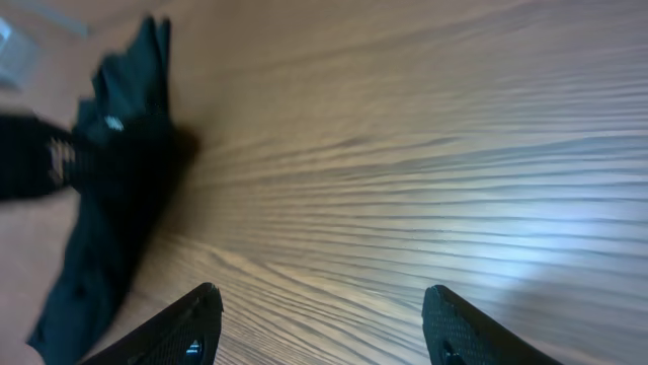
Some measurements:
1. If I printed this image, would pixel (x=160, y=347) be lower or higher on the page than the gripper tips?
In the image, pixel (x=160, y=347) appears lower than the gripper tips.
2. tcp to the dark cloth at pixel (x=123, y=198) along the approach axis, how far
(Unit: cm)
Moving straight along its axis, the tool tip reaches the level of the dark cloth at pixel (x=123, y=198) after 25.2 cm.
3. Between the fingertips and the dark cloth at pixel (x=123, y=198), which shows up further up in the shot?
In the shot, the dark cloth at pixel (x=123, y=198) appears further up.
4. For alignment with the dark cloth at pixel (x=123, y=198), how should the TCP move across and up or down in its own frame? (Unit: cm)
To center the dark cloth at pixel (x=123, y=198) on the tool axis, the gripper moves 22.4 cm to the left and 9.8 cm down.
